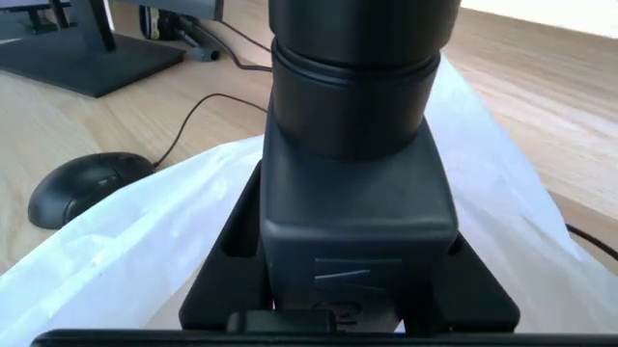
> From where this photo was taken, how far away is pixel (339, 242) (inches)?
2.4 in
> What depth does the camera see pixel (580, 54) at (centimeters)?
23.3 cm
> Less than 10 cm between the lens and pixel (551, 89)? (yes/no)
no
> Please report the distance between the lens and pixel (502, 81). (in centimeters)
27.6 cm
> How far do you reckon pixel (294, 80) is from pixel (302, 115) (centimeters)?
0.7 cm
